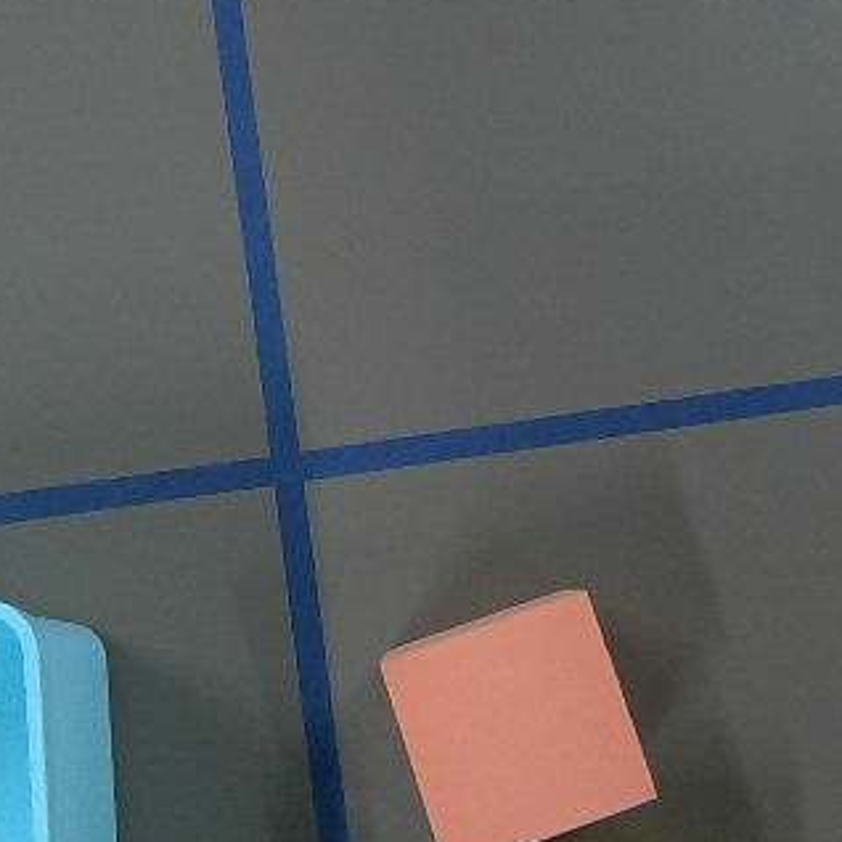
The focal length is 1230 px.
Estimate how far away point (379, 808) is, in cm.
40.1
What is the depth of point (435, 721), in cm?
34.8
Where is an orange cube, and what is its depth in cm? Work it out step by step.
Pixel: (509, 697)
Opposite edges: (480, 621), (552, 835)
Span in pixels = √((552 - 480)² + (835 - 621)²) = 226 px
True span ≈ 6.2 cm
Distance = focal length × true span / span in pixels = 1230 × 6.2 / 226 = 33.7 cm
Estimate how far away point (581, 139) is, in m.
0.430
